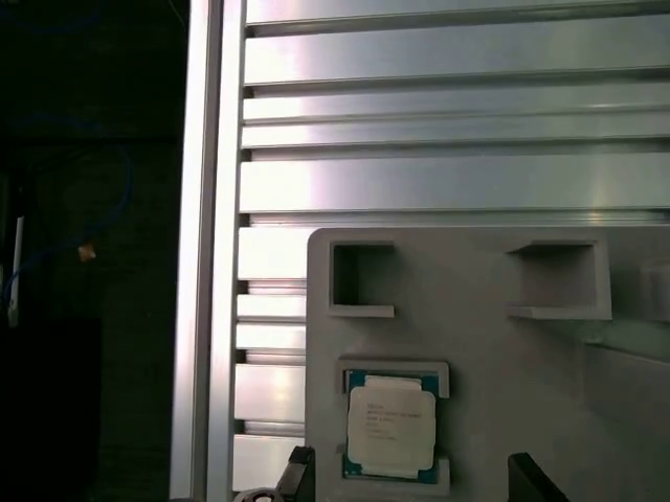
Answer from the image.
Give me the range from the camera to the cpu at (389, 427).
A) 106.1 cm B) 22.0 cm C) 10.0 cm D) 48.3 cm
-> B)
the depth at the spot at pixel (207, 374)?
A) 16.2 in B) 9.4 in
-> B)
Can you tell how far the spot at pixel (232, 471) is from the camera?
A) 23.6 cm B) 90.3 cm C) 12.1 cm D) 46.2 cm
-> A)
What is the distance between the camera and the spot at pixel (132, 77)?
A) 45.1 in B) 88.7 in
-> A)
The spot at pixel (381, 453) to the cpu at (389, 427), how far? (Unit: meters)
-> 0.015 m.
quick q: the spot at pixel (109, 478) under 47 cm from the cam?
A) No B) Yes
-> A)
